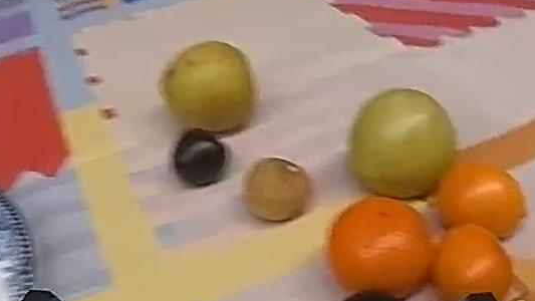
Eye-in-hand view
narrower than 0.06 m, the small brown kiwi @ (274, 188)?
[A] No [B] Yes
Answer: B
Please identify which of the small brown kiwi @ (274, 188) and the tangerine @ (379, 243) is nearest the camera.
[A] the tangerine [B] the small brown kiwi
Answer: A
